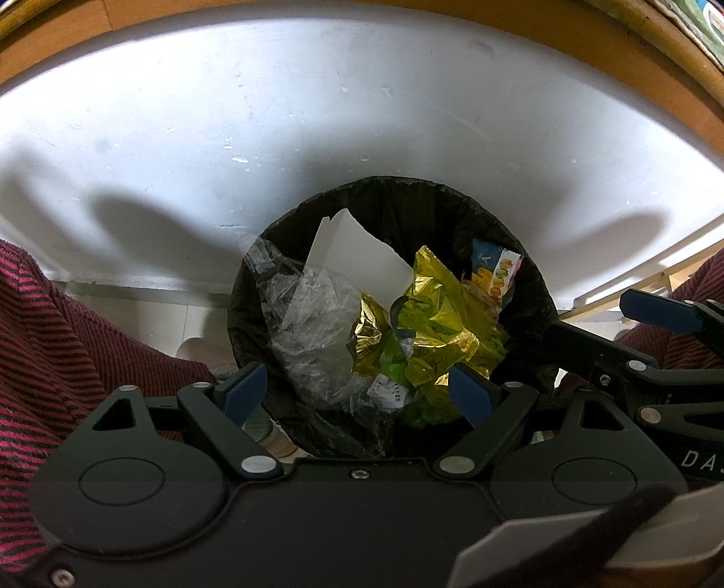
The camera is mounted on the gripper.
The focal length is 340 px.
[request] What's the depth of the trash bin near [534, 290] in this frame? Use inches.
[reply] 12.4 inches
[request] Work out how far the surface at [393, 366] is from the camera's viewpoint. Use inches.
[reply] 10.3 inches
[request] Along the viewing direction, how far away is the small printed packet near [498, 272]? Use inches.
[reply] 12.5 inches
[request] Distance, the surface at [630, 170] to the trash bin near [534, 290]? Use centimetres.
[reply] 17.3 centimetres
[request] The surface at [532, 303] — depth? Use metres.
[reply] 0.318 metres
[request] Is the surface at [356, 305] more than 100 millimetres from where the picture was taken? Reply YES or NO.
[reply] YES
